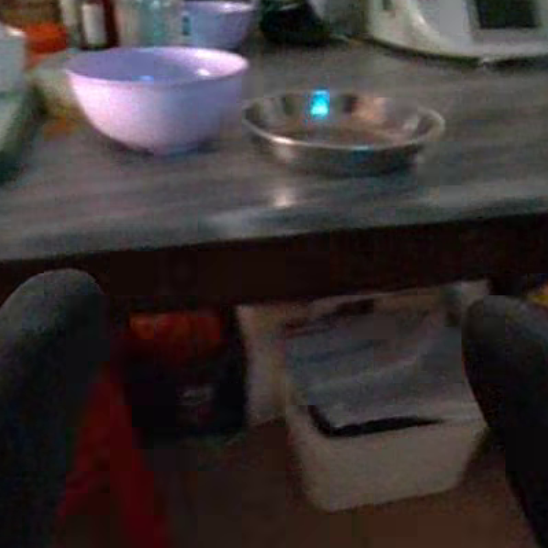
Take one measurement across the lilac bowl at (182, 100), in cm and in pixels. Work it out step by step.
Actual size ≈ 12.3 cm
Edge pixels: (77, 100), (241, 100)
Size in the image = 241 − 77 = 164 px
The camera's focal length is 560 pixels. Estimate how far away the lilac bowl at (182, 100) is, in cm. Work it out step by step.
Distance = focal length × actual size / size in the image = 560 × 12.3 / 164 = 42.0 cm
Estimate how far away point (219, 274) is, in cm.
36.9
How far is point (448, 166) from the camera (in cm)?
42.7
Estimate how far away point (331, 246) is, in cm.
37.5
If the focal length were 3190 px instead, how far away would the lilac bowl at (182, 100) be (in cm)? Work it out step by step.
Distance = focal length × actual size / size in the image = 3190 × 12.3 / 164 = 239.2 cm
